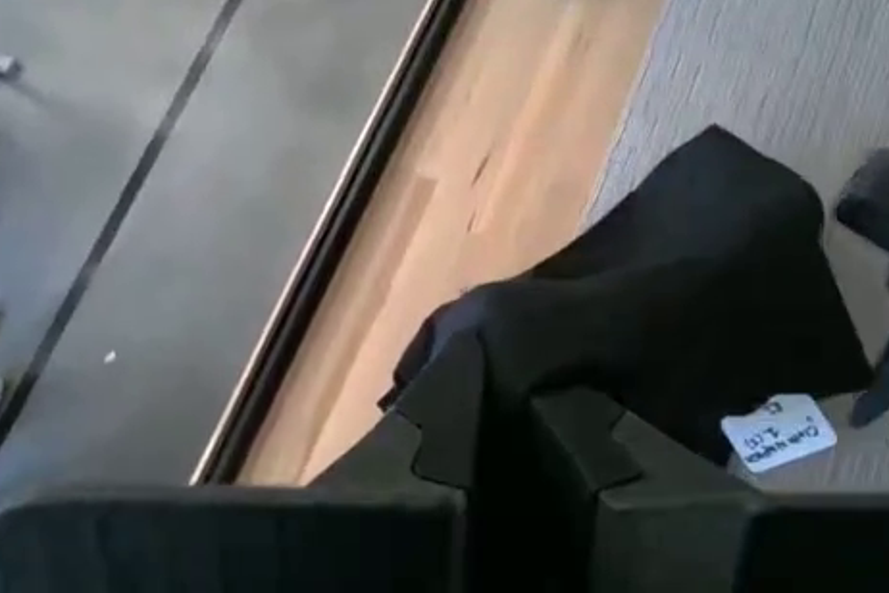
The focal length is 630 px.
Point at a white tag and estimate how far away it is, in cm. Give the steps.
Position in the image: (782, 432)
Endpoints: (735, 450), (820, 414)
Span in pixels = √((820 - 735)² + (450 - 414)²) = 92 px
Real span ≈ 5.1 cm
Distance = focal length × real span / span in pixels = 630 × 5.1 / 92 = 34.9 cm
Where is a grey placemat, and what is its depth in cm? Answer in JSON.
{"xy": [841, 52], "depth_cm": 42.6}
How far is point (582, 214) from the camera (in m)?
0.465
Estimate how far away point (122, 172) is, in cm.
213.3
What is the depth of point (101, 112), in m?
2.322
